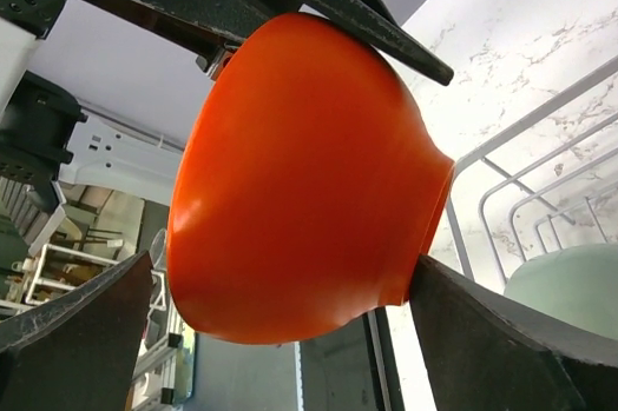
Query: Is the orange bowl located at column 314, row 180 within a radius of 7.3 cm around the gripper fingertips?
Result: yes
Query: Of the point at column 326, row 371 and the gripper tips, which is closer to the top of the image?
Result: the gripper tips
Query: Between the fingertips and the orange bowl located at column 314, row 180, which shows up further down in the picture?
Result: the fingertips
